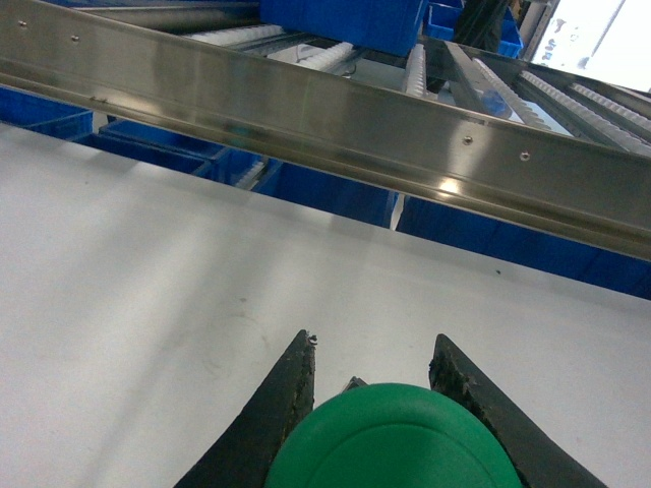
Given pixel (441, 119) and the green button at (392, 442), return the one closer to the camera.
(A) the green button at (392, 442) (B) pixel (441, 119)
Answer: A
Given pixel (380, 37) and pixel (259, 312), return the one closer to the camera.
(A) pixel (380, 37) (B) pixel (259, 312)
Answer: B
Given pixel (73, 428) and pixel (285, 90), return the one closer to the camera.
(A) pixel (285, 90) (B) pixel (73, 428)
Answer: B
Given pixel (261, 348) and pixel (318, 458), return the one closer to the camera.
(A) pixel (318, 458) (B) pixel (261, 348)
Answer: A
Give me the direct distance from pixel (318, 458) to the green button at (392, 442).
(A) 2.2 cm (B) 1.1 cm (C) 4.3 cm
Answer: B
